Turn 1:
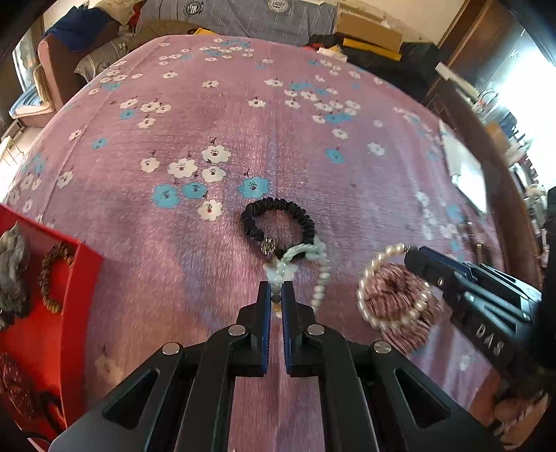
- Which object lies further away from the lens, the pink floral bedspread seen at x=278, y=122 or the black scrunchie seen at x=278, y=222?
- the pink floral bedspread
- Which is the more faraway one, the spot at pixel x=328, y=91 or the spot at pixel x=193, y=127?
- the spot at pixel x=328, y=91
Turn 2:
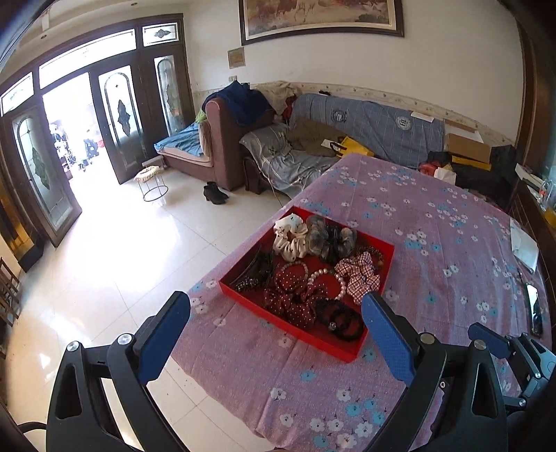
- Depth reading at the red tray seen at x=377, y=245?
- around 38.6 centimetres
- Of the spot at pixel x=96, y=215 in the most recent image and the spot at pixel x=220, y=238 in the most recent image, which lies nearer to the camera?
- the spot at pixel x=220, y=238 in the most recent image
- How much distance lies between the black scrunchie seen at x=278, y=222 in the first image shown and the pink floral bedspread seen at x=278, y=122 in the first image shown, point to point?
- around 12.9 centimetres
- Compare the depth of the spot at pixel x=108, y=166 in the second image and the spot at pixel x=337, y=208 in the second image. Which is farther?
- the spot at pixel x=108, y=166 in the second image
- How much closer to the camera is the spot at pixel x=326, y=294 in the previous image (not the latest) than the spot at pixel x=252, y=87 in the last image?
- 151.0 centimetres
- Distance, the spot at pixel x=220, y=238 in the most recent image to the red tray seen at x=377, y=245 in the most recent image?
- around 136.2 centimetres
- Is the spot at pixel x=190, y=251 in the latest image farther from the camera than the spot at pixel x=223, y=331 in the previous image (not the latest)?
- yes
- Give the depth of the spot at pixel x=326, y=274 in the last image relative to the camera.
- around 36.4 centimetres
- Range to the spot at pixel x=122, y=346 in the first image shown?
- around 10.8 centimetres
